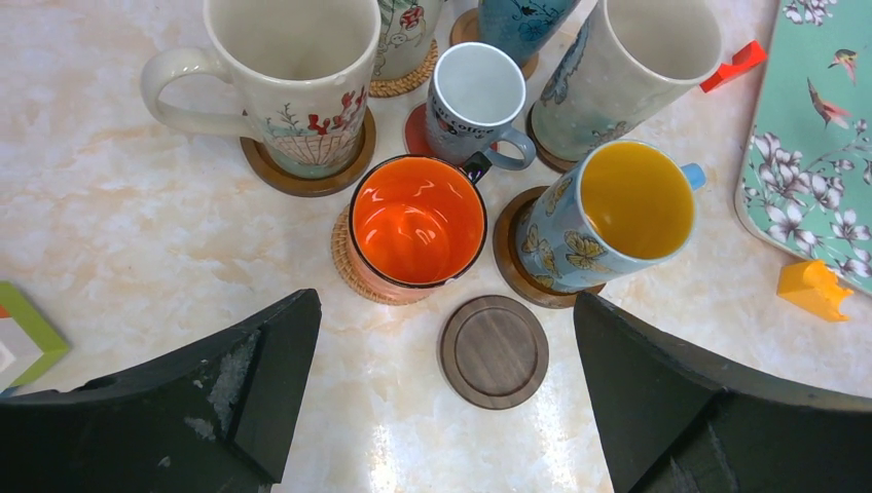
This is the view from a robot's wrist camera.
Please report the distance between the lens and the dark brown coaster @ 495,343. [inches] 14.1in
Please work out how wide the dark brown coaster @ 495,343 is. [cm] 8.9cm
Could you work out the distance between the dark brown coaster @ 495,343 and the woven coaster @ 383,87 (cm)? 24.3cm
